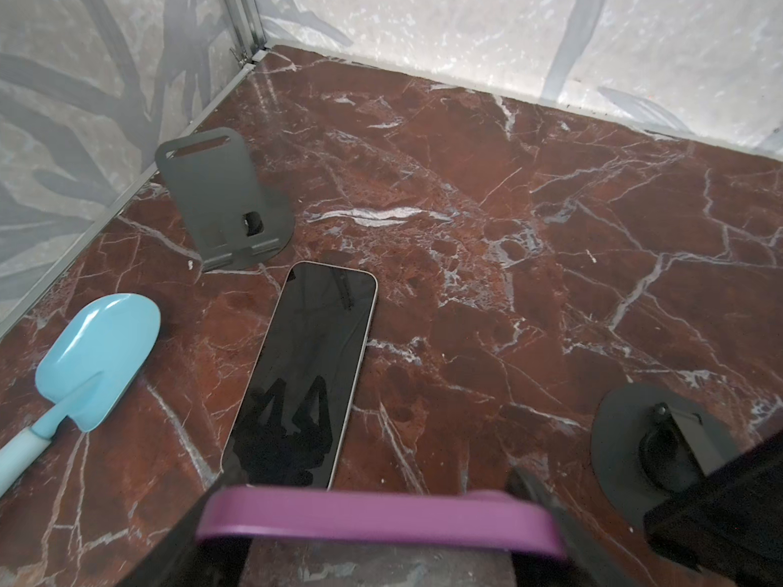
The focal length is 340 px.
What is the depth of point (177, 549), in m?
0.066
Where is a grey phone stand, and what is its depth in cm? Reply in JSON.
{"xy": [236, 214], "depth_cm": 24.5}
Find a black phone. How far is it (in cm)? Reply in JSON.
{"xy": [282, 446], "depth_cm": 21.0}
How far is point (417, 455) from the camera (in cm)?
20.9
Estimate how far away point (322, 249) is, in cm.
28.3
